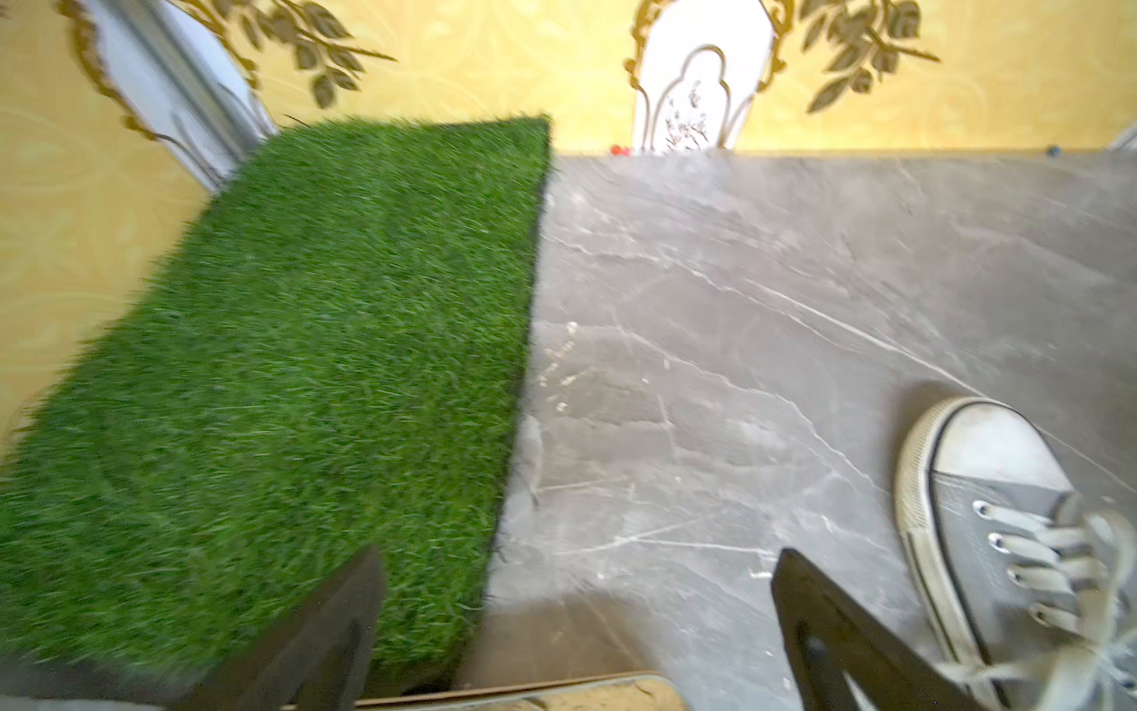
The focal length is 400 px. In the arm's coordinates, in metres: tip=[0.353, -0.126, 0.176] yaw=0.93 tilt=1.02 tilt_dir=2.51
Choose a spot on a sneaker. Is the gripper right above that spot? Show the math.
Sneaker: pixel (1020, 564)
Where the gripper would land: (577, 591)
Offset right in the picture ≈ 0.268 m
Offset up in the picture ≈ 0.012 m
Picture right, in the arm's axes = (cos(yaw), sin(yaw)) = (cos(0.93), sin(0.93)) = (0.598, 0.802)
Picture up, in the arm's axes = (-sin(yaw), cos(yaw)) = (-0.802, 0.598)
Move = offset right × picture right + offset up × picture up = 0.268 × (0.598, 0.802) + 0.012 × (-0.802, 0.598) = (0.151, 0.222) m
Goal = tip + move = (0.353, -0.126) + (0.151, 0.222) = (0.504, 0.096) m
Distance to move = √(0.151² + 0.222²) = 0.268 m
Lined up (within 0.02 m)? 0.268 ≥ 0.02, so no
